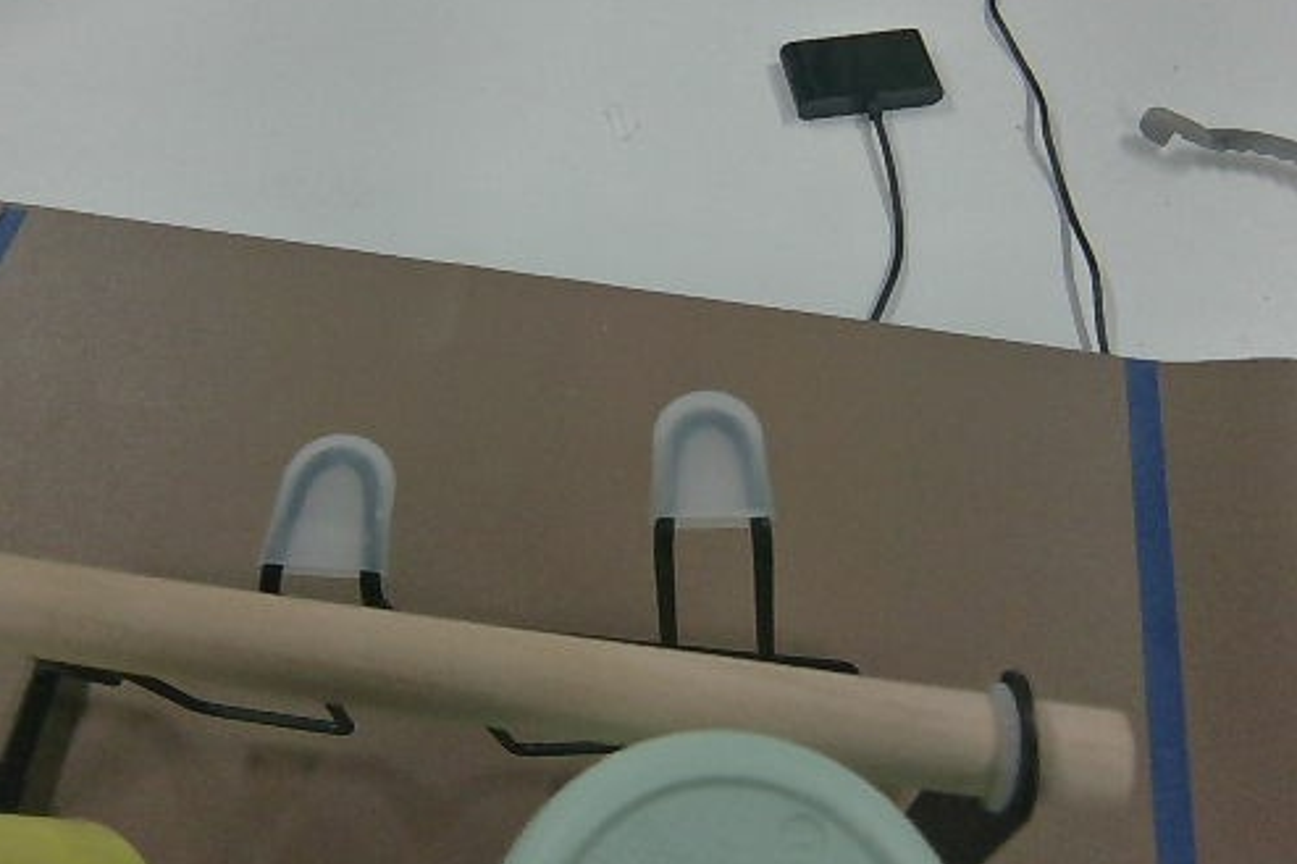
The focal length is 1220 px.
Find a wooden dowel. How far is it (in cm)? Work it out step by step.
Pixel: (484, 673)
Opposite edges: (384, 706), (398, 612)
Span in the image = sqrt((398 - 384)^2 + (706 - 612)^2) = 95 px
Physical span ≈ 1.3 cm
Distance = focal length * physical span / span in the image = 1220 * 1.3 / 95 = 16.7 cm
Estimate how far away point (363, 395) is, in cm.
40.0
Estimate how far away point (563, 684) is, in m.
0.165
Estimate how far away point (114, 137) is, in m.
0.605
